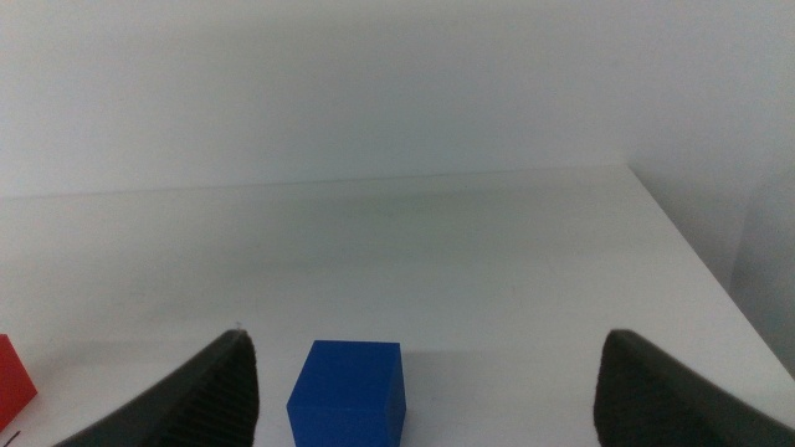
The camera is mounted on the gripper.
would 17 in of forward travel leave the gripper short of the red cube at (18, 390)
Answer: Nope.
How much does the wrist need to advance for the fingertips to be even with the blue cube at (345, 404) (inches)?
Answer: Looks like 5.1 in.
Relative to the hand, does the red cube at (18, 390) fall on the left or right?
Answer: I'd say left.
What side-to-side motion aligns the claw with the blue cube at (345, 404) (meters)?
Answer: My estimate is 0.031 m to the left.
